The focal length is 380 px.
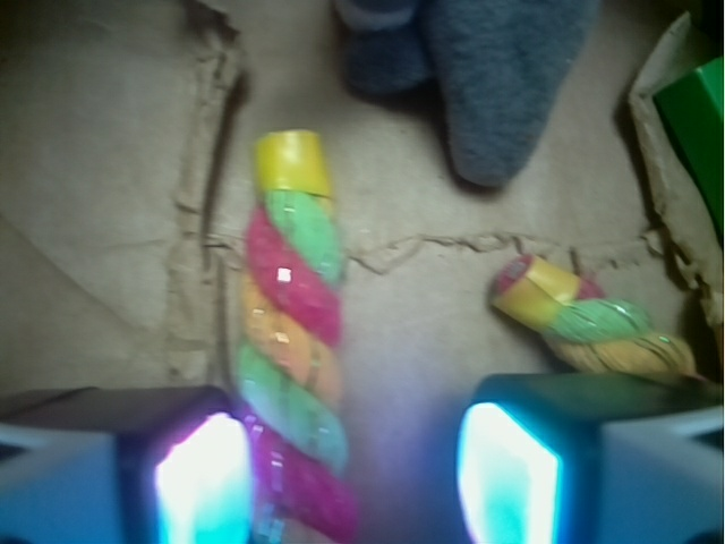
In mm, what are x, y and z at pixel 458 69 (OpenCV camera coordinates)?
(20, -36, 63)

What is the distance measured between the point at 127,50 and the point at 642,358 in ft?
0.369

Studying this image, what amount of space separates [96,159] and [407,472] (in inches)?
3.20

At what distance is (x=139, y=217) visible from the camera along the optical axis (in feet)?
0.213

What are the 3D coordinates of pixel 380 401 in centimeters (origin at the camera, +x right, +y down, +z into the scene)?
(0.7, 2.4, 7.1)

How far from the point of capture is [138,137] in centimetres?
6.6

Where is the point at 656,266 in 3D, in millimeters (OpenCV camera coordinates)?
(74, -3, 84)

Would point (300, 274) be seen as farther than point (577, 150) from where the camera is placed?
No

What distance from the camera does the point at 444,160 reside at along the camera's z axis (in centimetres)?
8.1

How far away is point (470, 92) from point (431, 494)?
74 millimetres

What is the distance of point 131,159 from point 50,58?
28 mm

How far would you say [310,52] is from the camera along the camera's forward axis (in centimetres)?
7.8

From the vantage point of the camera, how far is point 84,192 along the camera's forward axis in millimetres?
64

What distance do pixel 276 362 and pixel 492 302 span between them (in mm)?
46

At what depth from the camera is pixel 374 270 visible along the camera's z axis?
2.93 inches

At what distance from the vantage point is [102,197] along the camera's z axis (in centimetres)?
6.4

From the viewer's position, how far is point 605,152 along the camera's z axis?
0.086m

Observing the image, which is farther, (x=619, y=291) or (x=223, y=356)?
(x=619, y=291)

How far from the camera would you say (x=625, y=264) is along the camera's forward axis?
83 mm

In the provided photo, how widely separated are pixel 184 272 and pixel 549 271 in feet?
0.220

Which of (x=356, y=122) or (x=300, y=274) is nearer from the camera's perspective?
(x=300, y=274)
